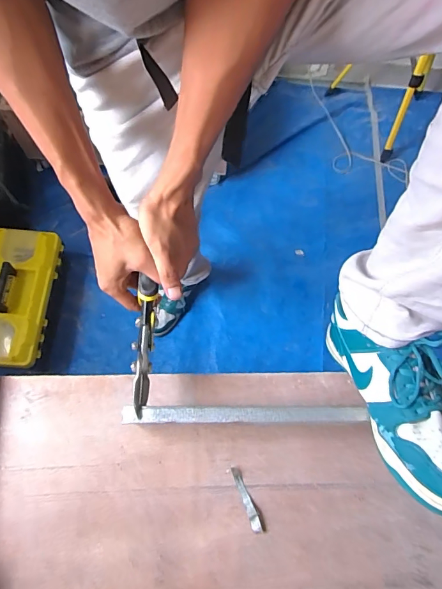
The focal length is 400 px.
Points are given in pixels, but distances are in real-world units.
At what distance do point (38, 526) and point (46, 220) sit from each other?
1120mm

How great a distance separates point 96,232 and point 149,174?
16.4cm

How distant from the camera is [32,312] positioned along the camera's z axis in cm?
110.5

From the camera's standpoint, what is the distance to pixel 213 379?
0.513 metres

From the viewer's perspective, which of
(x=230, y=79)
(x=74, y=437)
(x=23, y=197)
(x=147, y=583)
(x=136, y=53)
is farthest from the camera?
(x=23, y=197)

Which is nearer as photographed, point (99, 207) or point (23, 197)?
point (99, 207)

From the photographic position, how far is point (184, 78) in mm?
348

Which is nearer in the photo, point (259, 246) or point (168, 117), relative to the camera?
point (168, 117)

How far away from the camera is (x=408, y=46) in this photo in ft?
1.051

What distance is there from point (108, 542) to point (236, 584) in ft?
0.491

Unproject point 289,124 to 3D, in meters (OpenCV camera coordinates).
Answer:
(0.268, -0.668, 1.571)

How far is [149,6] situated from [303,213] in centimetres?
124.2

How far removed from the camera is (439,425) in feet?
1.262

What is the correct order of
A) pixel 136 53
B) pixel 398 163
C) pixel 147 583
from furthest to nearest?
pixel 398 163 > pixel 147 583 > pixel 136 53

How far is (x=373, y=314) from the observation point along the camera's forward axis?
0.433 meters

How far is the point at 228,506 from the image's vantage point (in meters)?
0.462

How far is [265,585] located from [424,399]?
0.875ft

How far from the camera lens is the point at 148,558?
446mm

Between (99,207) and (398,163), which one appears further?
(398,163)

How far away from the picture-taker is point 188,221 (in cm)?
45.7

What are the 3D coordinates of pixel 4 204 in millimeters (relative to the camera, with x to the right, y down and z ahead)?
(-668, -279, 1232)

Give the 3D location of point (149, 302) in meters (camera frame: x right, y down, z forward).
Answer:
(-0.081, 0.009, 0.452)

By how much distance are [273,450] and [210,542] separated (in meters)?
0.123
